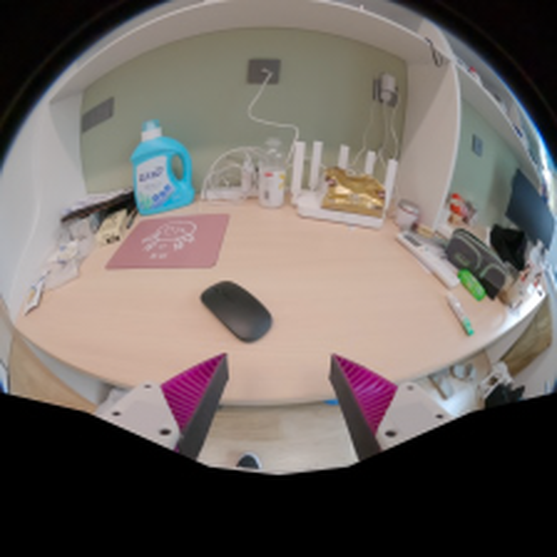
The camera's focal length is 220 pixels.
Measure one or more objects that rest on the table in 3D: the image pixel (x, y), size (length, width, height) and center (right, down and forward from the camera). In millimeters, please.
black computer mouse: [232, 304]; [101, 53, 20]; [-57, 43, 287] mm

